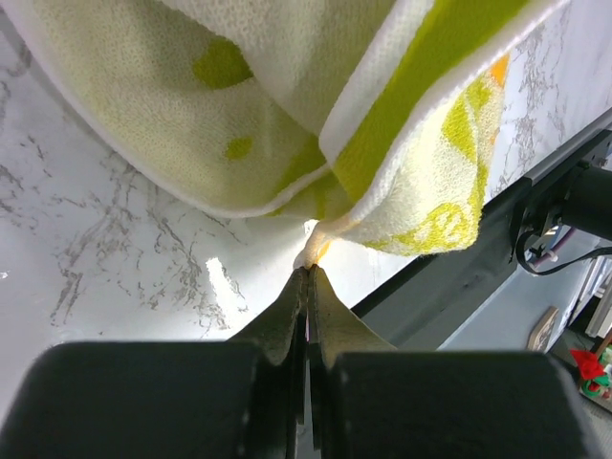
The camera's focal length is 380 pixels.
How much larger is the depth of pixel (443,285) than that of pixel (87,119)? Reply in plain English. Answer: Pixel (443,285) sits 19.5 cm further back.
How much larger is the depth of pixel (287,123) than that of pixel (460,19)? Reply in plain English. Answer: Pixel (287,123) sits 5.3 cm further back.
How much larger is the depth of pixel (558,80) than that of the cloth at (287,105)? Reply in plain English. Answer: Pixel (558,80) sits 19.4 cm further back.
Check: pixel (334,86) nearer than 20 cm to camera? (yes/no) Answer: Yes.
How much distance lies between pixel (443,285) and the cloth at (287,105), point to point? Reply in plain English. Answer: Approximately 23.8 cm.
